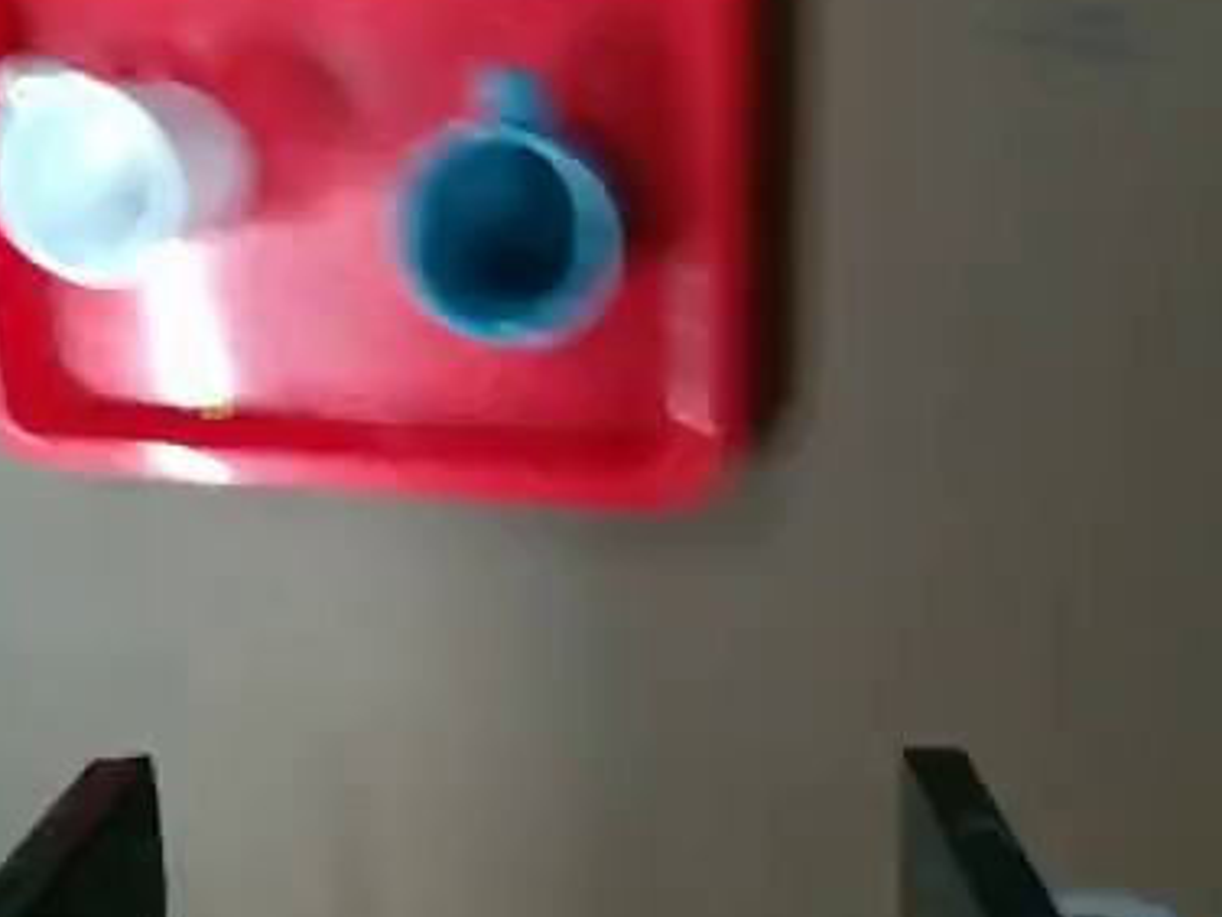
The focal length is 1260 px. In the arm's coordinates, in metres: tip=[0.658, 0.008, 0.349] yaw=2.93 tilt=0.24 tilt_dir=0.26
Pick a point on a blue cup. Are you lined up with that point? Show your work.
Blue cup: at (515, 235)
Spot straight below the gripper: (783, 268)
Gap right in the picture ≈ -0.103 m
Gap up in the picture ≈ 0.011 m
Picture right, in the arm's axes = (cos(yaw), sin(yaw)) = (cos(2.93), sin(2.93)) = (-0.978, 0.210)
Picture up, in the arm's axes = (-sin(yaw), cos(yaw)) = (-0.210, -0.978)
Move = gap right × picture right + gap up × picture up = -0.103 × (-0.978, 0.210) + 0.011 × (-0.210, -0.978) = (0.098, -0.032) m
New position = tip + move = (0.658, 0.008) + (0.098, -0.032) = (0.756, -0.024) m
Length of the move = √(0.098² + (-0.032)²) = 0.103 m
Lined up (within 0.02 m)? 0.103 ≥ 0.02, so no
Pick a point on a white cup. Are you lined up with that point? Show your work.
White cup: at (95, 170)
Spot straight below the gripper: (783, 268)
Gap right in the picture ≈ -0.258 m
Gap up in the picture ≈ 0.038 m
Picture right, in the arm's axes = (cos(yaw), sin(yaw)) = (cos(2.93), sin(2.93)) = (-0.978, 0.210)
Picture up, in the arm's axes = (-sin(yaw), cos(yaw)) = (-0.210, -0.978)
Move = gap right × picture right + gap up × picture up = -0.258 × (-0.978, 0.210) + 0.038 × (-0.210, -0.978) = (0.244, -0.091) m
New position = tip + move = (0.658, 0.008) + (0.244, -0.091) = (0.902, -0.083) m
Length of the move = √(0.244² + (-0.091)²) = 0.260 m
Lined up (within 0.02 m)? 0.260 ≥ 0.02, so no
